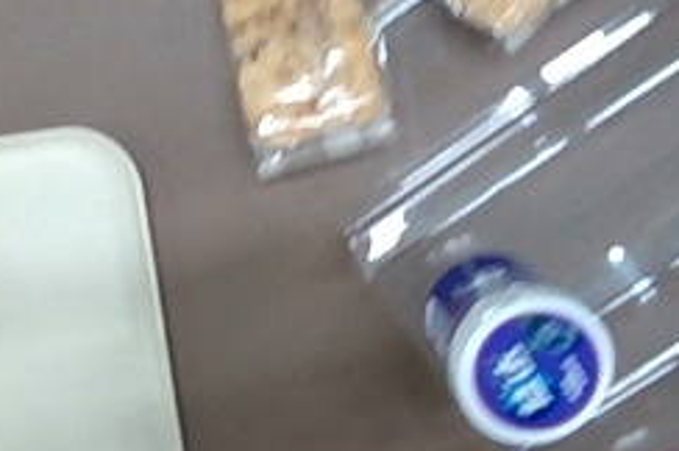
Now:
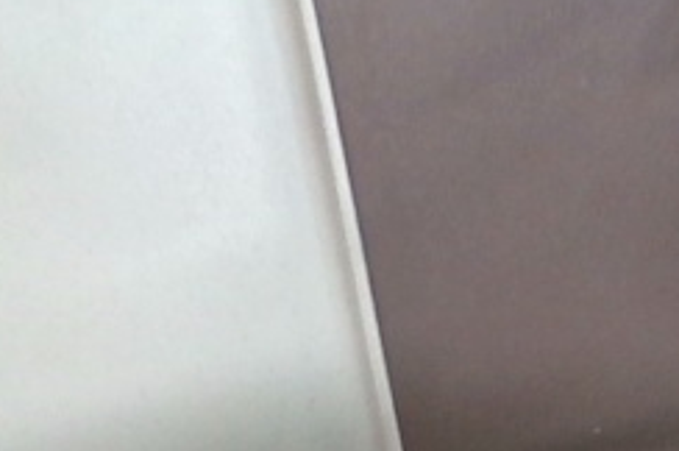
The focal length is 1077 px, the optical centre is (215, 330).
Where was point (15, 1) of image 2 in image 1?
[4, 216]
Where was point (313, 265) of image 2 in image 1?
[146, 355]
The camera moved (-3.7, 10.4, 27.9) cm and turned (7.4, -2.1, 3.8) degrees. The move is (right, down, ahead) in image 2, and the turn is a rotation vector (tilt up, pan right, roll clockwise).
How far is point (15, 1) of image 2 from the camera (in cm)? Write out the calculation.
In image 1: (4, 216)
Lens distortion: small
Without the rotation = (4, 216) rotated by (-7.4, 2.1, -3.8) degrees = (43, 368)
Parallax in y = 368 − 1 = 367 px
Pixels from centre = 368 − 330 = 38 px
Depth = (focal length × move down − pixels from centre × move ahead) ÷ parallax = (1077 × 10.4 − 38 × 27.9) ÷ 367 = (11200.8 − 1060.2) ÷ 367 = 10140.6 ÷ 367 = 27.6 cm
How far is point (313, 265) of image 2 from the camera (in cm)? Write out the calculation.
In image 1: (146, 355)
Lens distortion: small
Without the rotation = (146, 355) rotated by (-7.4, 2.1, -3.8) degrees = (191, 498)
Parallax in y = 498 − 265 = 233 px
Pixels from centre = 498 − 330 = 168 px
Depth = (focal length × move down − pixels from centre × move ahead) ÷ parallax = (1077 × 10.4 − 168 × 27.9) ÷ 233 = (11200.8 − 4687.2) ÷ 233 = 6513.6 ÷ 233 = 28.0 cm
